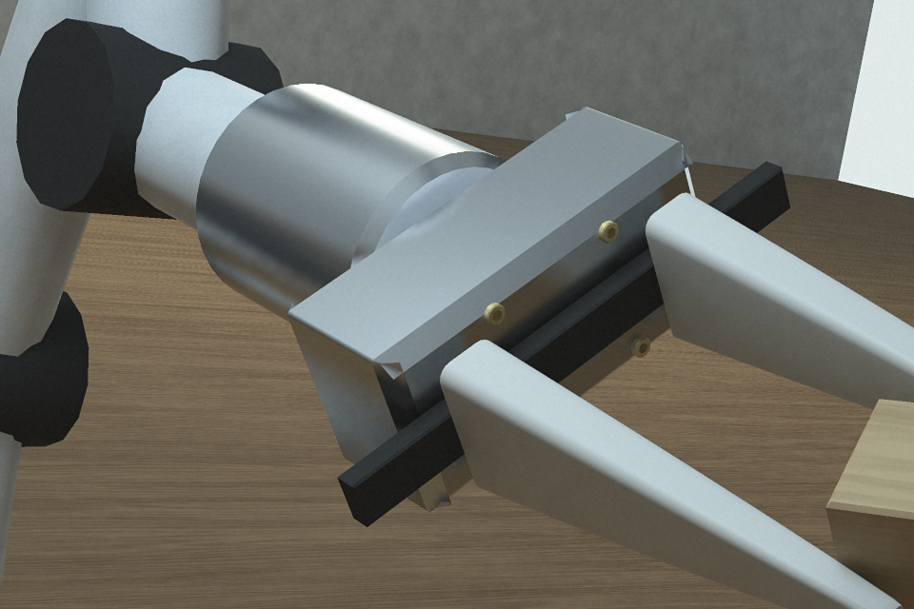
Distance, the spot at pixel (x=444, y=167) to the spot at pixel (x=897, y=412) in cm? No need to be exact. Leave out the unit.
14
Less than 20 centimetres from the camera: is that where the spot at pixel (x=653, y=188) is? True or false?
False.
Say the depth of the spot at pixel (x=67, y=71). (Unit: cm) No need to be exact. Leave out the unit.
58
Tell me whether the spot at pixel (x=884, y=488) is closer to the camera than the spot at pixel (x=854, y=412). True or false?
True.
